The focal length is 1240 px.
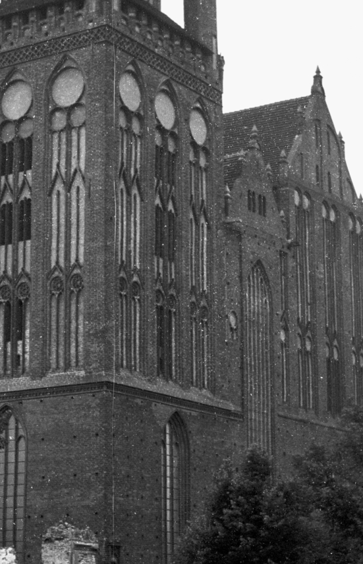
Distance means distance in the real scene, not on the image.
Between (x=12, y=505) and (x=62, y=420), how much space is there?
12.0 ft

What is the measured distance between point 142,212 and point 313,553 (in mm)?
19015

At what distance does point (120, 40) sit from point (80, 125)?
3.49 m

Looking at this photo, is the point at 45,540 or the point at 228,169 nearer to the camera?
the point at 45,540

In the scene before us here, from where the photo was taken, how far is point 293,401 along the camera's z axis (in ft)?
177

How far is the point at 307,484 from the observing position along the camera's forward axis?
102ft

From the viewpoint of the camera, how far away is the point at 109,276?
44002 mm

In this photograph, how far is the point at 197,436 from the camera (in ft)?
155

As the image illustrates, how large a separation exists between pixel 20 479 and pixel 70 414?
10.2 ft

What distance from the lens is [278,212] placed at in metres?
55.8

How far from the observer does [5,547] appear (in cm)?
4203

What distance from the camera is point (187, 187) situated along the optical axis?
161 feet

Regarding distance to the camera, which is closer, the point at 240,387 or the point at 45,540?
the point at 45,540

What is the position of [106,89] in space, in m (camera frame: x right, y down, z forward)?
(-2.71, -6.94, 44.98)

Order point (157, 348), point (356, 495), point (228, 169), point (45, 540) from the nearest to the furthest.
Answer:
1. point (356, 495)
2. point (45, 540)
3. point (157, 348)
4. point (228, 169)

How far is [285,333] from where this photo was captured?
54405 millimetres

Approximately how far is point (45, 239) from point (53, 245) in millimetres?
430

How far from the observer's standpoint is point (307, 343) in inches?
2179

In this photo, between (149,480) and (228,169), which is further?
(228,169)

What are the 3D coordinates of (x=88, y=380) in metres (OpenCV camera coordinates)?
(-3.25, 3.43, 43.09)

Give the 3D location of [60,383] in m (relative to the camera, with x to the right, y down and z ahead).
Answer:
(-4.25, 3.58, 43.49)

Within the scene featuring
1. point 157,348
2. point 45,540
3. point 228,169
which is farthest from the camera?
point 228,169

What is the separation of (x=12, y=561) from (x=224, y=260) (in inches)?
642
